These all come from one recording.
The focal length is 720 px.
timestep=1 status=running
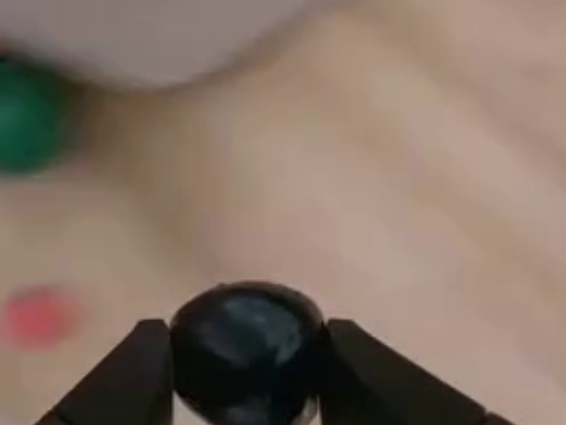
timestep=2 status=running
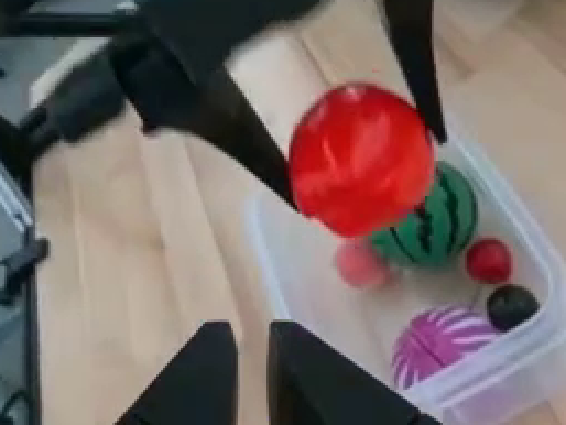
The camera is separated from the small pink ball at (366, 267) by 42.5 cm.
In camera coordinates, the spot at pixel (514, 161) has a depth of 44.0 cm.
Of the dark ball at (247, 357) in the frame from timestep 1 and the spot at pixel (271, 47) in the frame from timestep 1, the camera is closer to the dark ball at (247, 357) in the frame from timestep 1.
